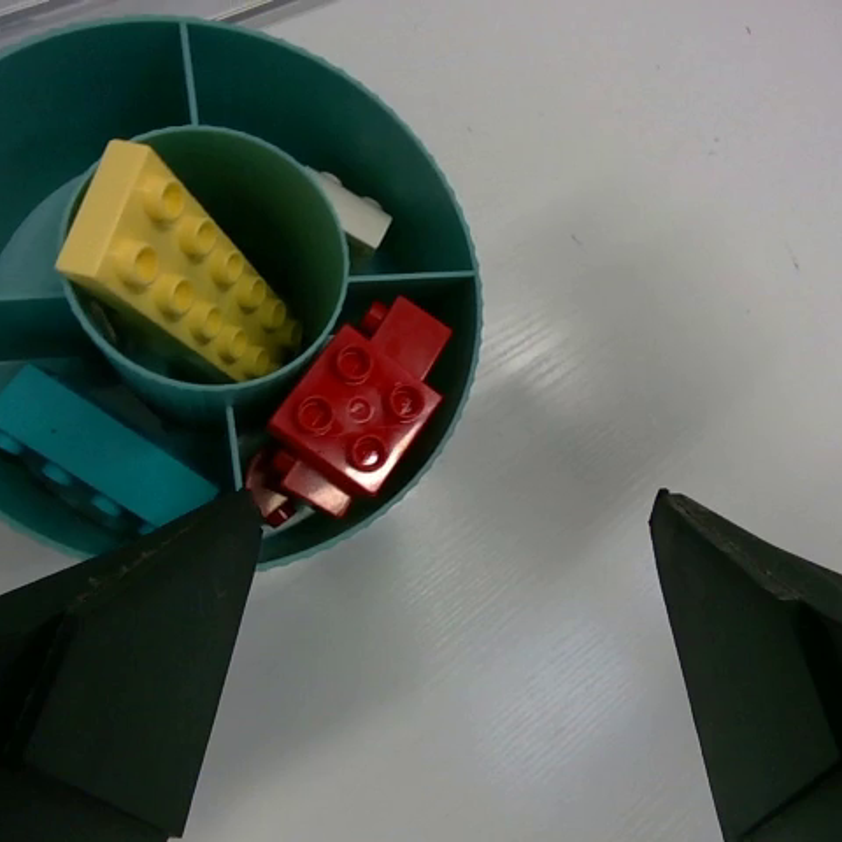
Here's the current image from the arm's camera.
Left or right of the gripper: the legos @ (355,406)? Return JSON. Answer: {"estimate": "left"}
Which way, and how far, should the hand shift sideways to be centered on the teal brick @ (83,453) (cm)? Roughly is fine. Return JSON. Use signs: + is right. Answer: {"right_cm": -11}
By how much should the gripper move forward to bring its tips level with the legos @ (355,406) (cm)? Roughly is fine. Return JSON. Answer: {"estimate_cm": 3}
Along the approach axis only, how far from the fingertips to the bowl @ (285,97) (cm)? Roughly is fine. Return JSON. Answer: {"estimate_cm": 13}
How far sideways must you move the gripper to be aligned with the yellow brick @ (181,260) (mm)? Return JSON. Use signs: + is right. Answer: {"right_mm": -65}
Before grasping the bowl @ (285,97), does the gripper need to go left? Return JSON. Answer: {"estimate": true}
